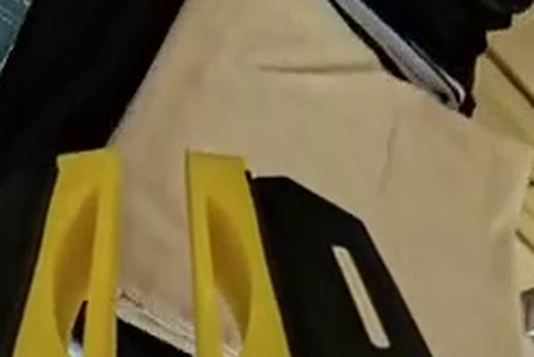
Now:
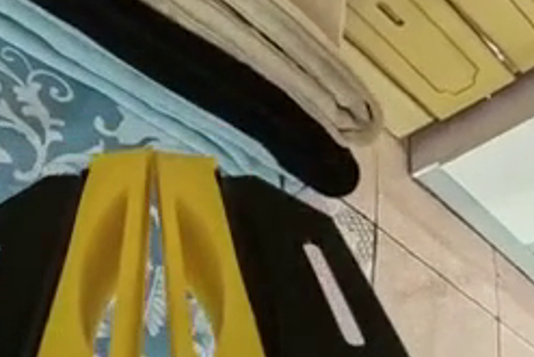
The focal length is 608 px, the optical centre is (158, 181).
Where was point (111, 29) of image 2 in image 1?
out of view
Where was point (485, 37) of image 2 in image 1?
out of view
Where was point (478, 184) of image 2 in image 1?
out of view
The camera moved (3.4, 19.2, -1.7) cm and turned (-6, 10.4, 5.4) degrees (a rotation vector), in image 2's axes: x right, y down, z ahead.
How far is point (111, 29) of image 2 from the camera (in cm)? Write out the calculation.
In image 1: out of view, so can't triangulate
Estimated depth ~ 31.7 cm
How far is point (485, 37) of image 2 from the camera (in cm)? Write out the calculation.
In image 1: out of view, so can't triangulate
Estimated depth ~ 138.7 cm
